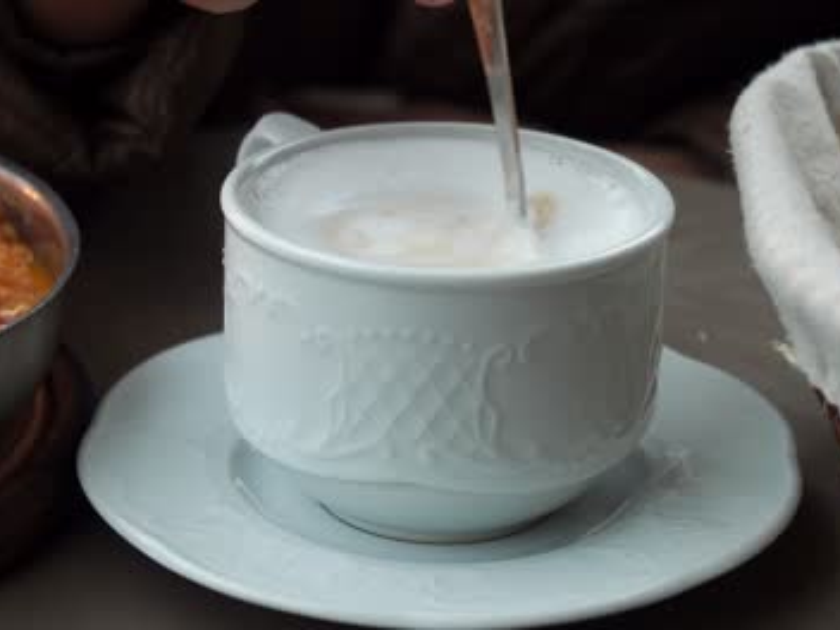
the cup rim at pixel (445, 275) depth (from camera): 46 cm
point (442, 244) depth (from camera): 49 cm
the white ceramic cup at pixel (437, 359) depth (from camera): 46 cm
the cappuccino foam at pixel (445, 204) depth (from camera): 51 cm
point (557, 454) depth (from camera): 48 cm
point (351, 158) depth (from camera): 52 cm
